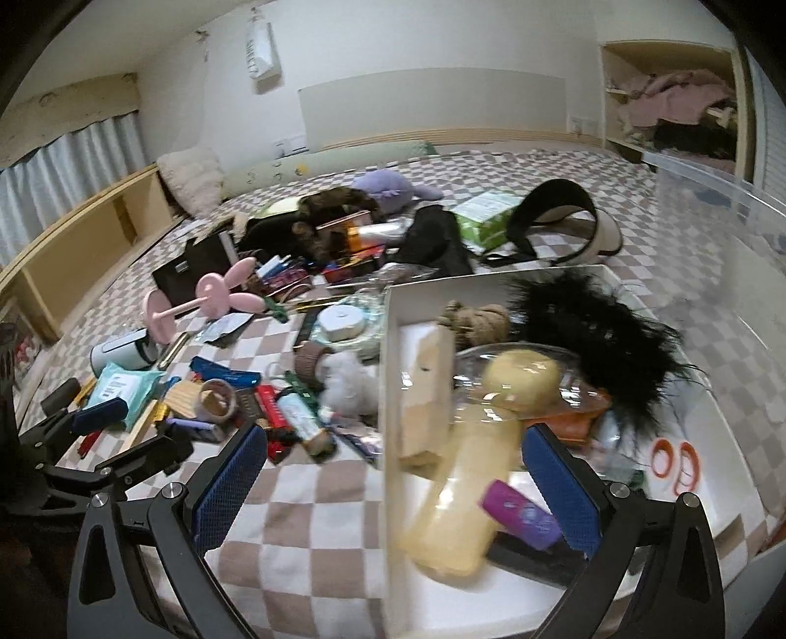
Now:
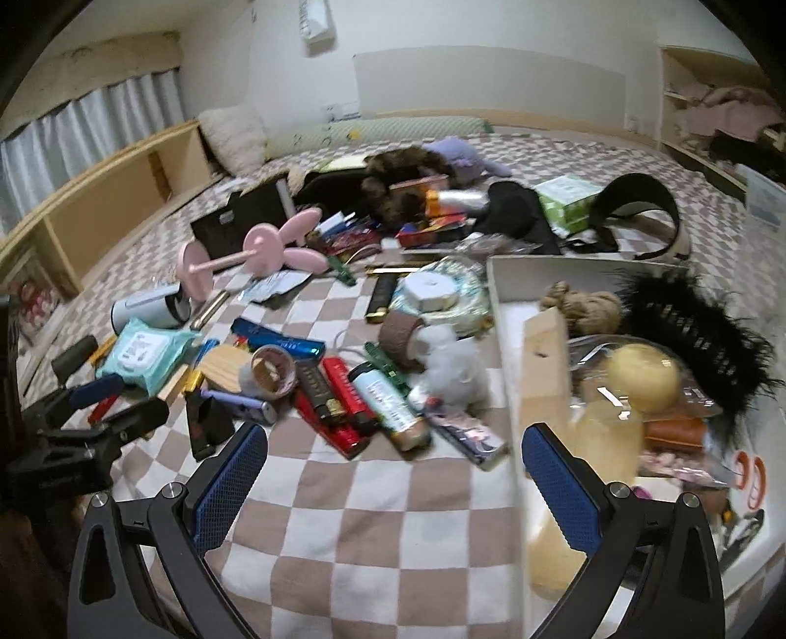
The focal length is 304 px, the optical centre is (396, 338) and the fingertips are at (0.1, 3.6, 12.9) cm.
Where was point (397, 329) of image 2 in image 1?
[306, 358]
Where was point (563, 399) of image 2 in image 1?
[440, 406]
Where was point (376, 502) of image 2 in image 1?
[293, 496]
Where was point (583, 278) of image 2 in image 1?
[479, 294]
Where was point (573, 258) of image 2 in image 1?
[470, 277]
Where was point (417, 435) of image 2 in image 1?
[321, 443]
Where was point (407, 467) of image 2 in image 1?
[316, 468]
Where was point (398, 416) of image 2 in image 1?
[306, 428]
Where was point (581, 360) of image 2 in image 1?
[466, 369]
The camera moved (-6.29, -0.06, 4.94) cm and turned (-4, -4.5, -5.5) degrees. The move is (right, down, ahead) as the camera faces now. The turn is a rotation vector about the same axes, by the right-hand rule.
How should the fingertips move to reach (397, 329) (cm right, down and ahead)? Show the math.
In image 1: (306, 358)
Lens distortion: small
Without the rotation = (306, 358) rotated by (4, 4.5, 5.5) degrees = (331, 329)
Shift in x = 331 − 397 = -66 px
Pixels from centre = 331 − 396 = -65 px
Depth = (focal length × move right − pixels from centre × move ahead) ÷ shift = (304 × (-6.29) − (-65) × 4.94) ÷ (-66) = (-1912.16 − (-321.1)) ÷ (-66) = -1591.06 ÷ (-66) = 24.1 cm
Right of the camera = (x − centre x) × depth ÷ focal length = (397 − 396) × 24.1 ÷ 304 = 0.1 cm
Down from the camera = (y − centre y) × depth ÷ focal length = (329 − 338) × 24.1 ÷ 304 = -0.7 cm
From the fingertips = (right, down, depth) − fingertips = (0.1, -0.7, 24.1) − (0.1, 3.6, 12.9) = (0.0, -4.3, 11.2) cm
Is that point where the fingertips would close? no
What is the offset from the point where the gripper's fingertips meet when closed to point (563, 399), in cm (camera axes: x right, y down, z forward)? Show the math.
In image 1: (440, 406)
Lens distortion: too large to triangulate
Estimated depth ≈ 17.1 cm
Right of the camera ≈ 10.8 cm
Down from the camera ≈ 3.9 cm
From the fingertips = (right, down, depth) − fingertips = (10.8, 3.9, 17.1) − (0.1, 3.6, 12.9) = (10.7, 0.3, 4.2) cm
Is that point where the fingertips would close? no
